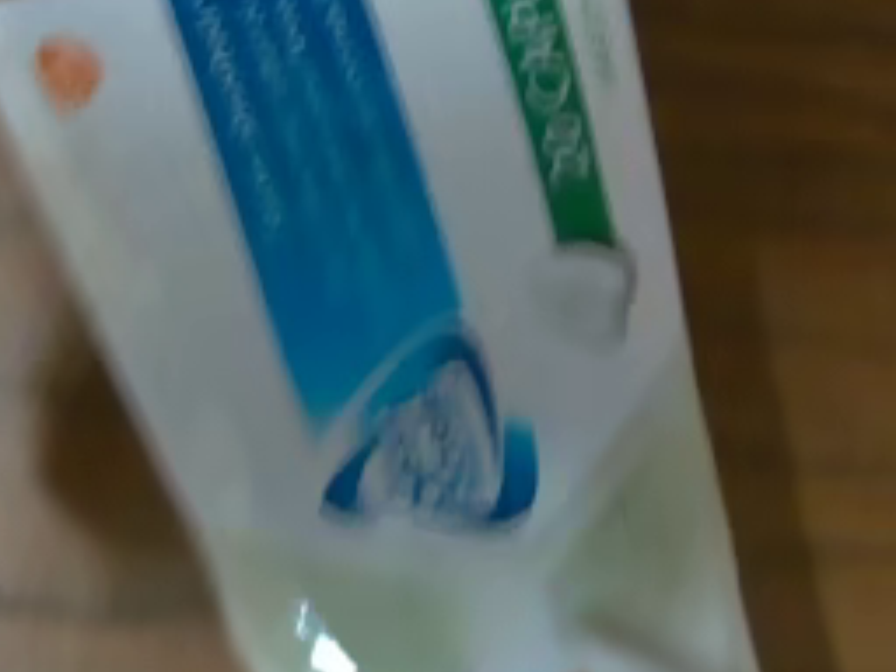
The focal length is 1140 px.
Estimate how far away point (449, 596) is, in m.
0.093
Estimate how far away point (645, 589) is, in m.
0.097
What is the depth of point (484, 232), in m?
0.088
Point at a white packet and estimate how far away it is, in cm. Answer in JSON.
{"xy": [323, 103], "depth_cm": 8.5}
